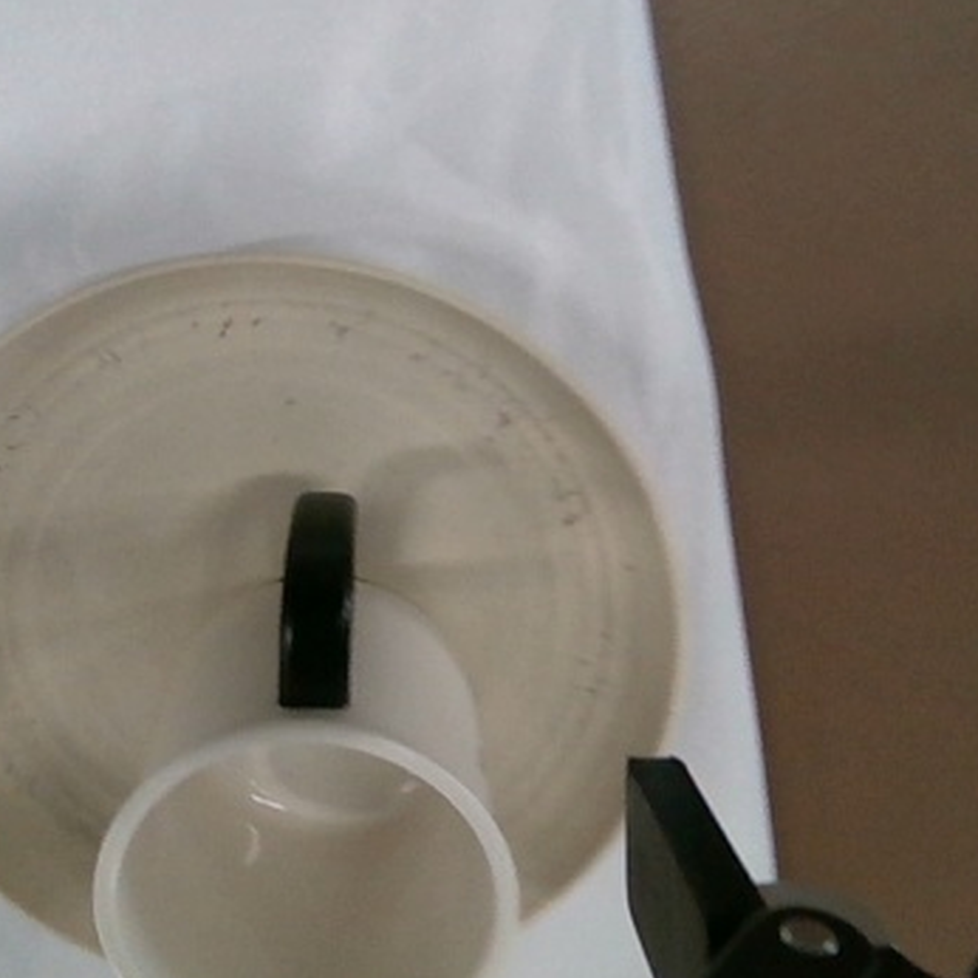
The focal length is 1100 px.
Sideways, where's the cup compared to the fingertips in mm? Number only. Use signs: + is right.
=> -10
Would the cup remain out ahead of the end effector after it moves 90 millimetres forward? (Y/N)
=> Y
